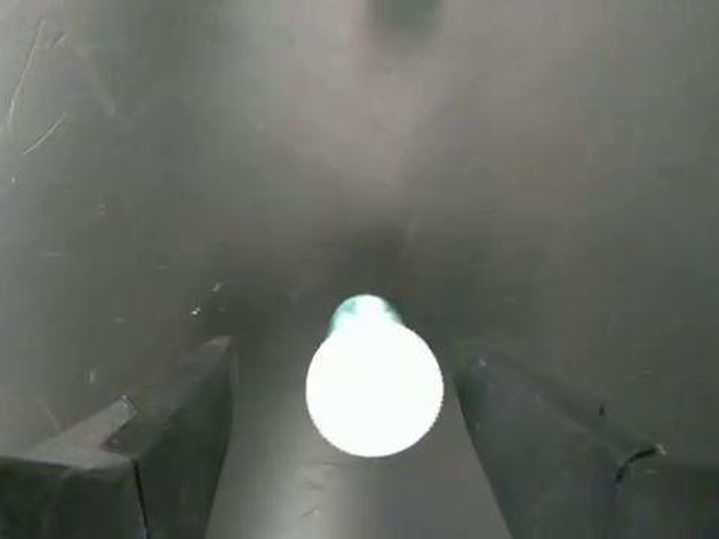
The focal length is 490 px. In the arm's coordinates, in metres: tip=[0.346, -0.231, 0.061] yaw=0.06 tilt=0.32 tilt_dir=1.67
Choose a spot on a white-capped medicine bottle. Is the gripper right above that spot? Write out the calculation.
White-capped medicine bottle: pixel (373, 393)
Where the gripper would land: (348, 358)
Error right in the image ≈ 0.003 m
Error up in the image ≈ -0.002 m
Image right, in the arm's axes = (cos(yaw), sin(yaw)) = (cos(0.06), sin(0.06)) = (0.998, 0.060)
Image up, in the arm's axes = (-sin(yaw), cos(yaw)) = (-0.060, 0.998)
Move = error right × image right + error up × image up = 0.003 × (0.998, 0.060) + (-0.002) × (-0.060, 0.998) = (0.003, -0.002) m
New position = tip + move = (0.346, -0.231) + (0.003, -0.002) = (0.349, -0.233) m
Distance to move = √(0.003² + (-0.002)²) = 0.004 m
Lined up (within 0.02 m)? 0.004 < 0.02, so yes
